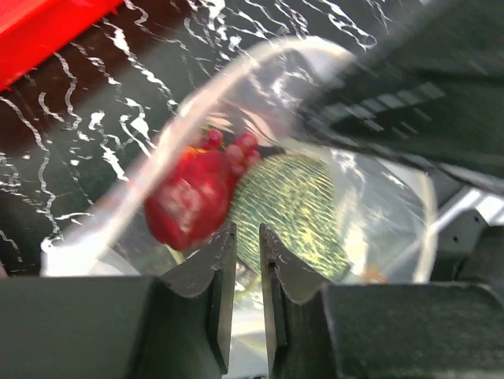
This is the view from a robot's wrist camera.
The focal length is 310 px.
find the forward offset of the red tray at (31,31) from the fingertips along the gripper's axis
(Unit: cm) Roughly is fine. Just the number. 23
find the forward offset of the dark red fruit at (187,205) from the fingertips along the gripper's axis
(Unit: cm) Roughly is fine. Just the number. 6
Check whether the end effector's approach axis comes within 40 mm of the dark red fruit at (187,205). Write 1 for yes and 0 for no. 0
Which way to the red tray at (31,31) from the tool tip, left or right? left
